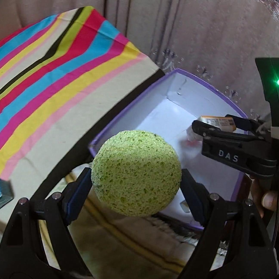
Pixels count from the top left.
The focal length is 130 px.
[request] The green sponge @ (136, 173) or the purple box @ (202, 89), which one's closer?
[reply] green sponge
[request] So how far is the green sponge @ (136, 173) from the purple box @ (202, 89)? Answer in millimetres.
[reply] 323
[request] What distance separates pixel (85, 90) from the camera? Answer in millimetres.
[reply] 235
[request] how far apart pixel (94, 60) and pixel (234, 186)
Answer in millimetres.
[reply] 440
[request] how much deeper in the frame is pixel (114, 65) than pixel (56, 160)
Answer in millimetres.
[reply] 134
